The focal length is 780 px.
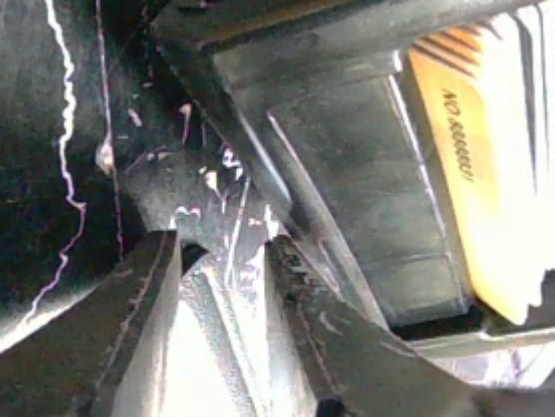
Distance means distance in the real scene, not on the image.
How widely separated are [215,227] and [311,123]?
5.5 centimetres

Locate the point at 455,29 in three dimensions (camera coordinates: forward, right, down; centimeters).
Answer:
(10.6, 2.4, -2.4)

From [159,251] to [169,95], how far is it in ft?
0.09

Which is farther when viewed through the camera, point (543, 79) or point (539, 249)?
point (539, 249)

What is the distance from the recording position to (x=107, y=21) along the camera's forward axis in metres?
0.12

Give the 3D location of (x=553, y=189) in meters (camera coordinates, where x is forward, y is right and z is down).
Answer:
(0.137, 0.047, -0.003)

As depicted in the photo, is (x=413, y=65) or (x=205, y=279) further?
(x=205, y=279)

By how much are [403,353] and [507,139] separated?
0.157ft

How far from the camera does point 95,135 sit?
126mm

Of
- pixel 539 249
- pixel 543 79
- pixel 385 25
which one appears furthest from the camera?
pixel 539 249

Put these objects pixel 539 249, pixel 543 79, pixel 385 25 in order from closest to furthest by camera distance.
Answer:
pixel 385 25, pixel 543 79, pixel 539 249

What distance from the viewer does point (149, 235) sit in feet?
0.46

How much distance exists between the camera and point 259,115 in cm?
11.1

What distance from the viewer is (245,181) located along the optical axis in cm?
16.7

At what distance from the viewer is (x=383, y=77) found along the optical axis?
0.359ft

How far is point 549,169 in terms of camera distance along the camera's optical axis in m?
0.13

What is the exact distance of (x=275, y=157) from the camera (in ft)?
0.39

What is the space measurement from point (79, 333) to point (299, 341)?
26 mm

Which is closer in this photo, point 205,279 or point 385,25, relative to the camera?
point 385,25

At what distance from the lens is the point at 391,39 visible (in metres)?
0.10

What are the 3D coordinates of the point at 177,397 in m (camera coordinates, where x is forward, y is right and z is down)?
(0.174, -0.022, 0.041)

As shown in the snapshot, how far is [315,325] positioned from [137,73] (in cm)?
5.5

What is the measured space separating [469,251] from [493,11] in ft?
0.23
